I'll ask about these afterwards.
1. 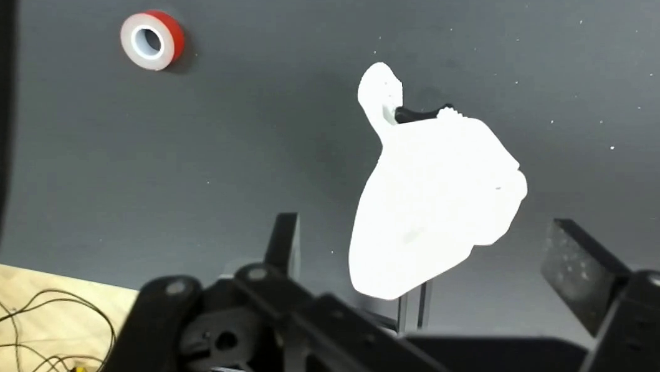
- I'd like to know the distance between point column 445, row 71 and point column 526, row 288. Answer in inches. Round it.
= 12
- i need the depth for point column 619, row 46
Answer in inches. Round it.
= 16
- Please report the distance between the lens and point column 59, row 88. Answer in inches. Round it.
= 20
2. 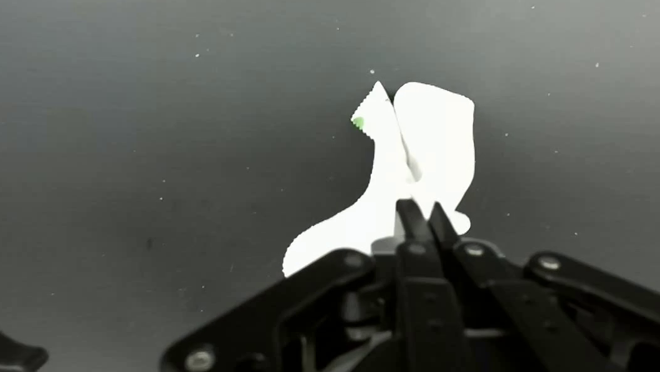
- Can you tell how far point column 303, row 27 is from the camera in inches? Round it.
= 12
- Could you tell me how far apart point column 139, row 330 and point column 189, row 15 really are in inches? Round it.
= 10
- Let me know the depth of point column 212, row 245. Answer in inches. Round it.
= 14
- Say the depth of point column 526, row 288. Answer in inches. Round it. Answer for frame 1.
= 22
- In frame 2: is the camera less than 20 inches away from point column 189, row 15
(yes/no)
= yes
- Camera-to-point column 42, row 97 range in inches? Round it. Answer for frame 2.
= 13
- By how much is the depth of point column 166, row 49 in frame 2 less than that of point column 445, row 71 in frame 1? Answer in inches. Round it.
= 5
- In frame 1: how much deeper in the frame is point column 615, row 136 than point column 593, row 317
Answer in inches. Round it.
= 13
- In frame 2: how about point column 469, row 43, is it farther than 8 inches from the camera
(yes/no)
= yes
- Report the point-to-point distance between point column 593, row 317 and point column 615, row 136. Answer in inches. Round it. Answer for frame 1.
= 16
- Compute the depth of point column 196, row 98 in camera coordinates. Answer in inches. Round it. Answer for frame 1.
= 19
